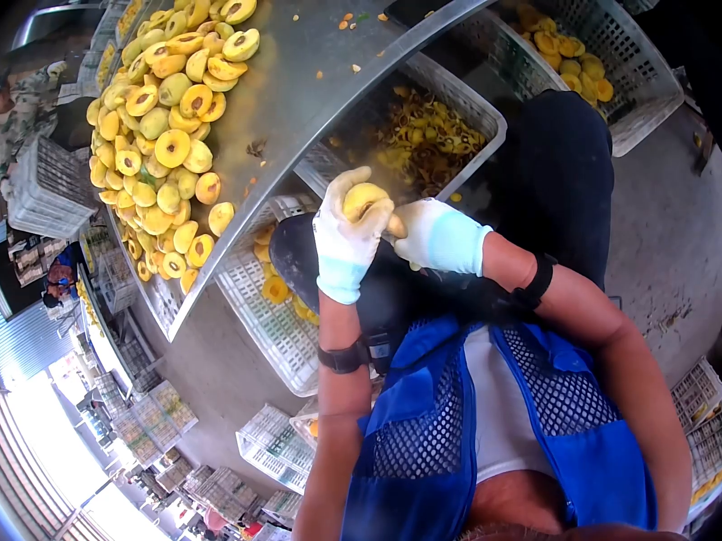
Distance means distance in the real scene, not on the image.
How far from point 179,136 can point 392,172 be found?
522 millimetres

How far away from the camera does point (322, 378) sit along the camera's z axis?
0.35 m

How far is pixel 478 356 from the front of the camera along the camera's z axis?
0.29 metres

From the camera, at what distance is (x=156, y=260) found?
592mm

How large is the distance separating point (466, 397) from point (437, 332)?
144mm

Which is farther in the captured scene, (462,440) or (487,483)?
(462,440)

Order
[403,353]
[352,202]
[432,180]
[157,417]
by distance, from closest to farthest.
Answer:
[352,202] < [403,353] < [432,180] < [157,417]

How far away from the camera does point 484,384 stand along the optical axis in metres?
0.25

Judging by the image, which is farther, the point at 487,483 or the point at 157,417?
the point at 157,417

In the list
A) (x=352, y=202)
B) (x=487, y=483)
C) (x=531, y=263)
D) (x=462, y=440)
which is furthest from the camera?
(x=352, y=202)

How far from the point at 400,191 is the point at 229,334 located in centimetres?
112.8

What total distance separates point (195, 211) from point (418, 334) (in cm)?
55.8

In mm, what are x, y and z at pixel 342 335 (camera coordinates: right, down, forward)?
(-22, 82, 339)

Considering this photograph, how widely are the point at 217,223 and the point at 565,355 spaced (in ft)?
1.90

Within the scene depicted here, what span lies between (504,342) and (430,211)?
0.559ft

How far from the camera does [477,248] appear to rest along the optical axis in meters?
0.27

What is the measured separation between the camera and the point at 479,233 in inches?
10.91

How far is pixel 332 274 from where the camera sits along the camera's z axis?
31.8cm

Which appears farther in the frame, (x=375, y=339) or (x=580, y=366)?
(x=375, y=339)

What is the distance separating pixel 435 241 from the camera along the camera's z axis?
0.949 feet

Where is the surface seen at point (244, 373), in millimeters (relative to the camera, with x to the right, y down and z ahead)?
(-655, 574, 1376)

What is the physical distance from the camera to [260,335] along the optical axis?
0.80 meters

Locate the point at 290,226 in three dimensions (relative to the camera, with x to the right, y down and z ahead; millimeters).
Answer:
(-108, -69, 414)
